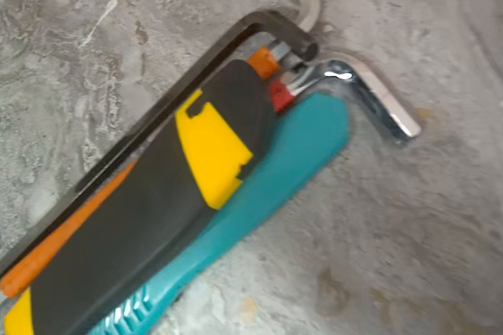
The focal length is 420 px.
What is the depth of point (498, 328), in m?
0.145
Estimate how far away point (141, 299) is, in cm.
16.8
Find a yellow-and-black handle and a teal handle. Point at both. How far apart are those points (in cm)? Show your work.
Yellow-and-black handle: pixel (207, 147), depth ≈ 15.3 cm
Teal handle: pixel (310, 139), depth ≈ 16.4 cm
Offset across the image ≈ 4.0 cm
Depth offset = 16.4 − 15.3 = 1.1 cm
Straight-line distance = √(offset across the image² + depth offset²) = √(4.0² + 1.1²) = 4.1 cm
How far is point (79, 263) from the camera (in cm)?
16.3
